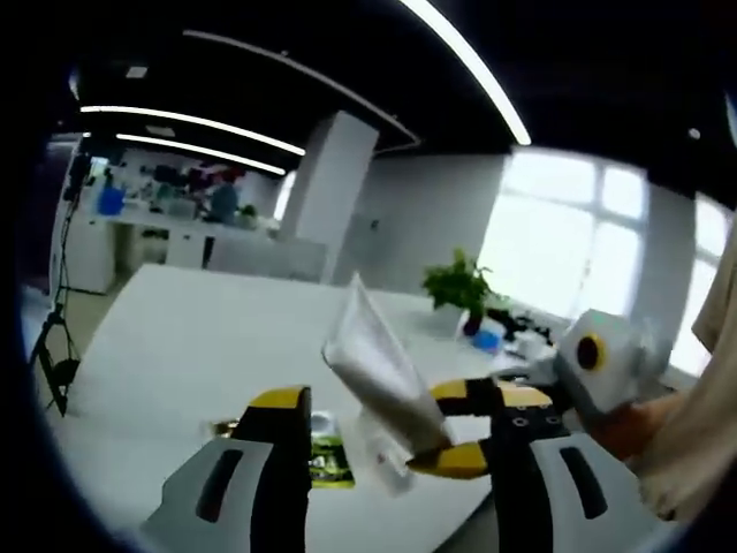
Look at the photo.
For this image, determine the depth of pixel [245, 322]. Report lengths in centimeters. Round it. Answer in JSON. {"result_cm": 60}
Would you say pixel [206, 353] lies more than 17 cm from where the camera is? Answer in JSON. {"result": true}
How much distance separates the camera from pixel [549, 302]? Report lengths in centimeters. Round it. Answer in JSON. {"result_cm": 195}
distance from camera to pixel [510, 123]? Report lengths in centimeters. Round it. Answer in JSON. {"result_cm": 176}
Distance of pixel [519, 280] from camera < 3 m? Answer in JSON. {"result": true}
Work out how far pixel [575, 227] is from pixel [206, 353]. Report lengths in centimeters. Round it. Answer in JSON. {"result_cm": 262}
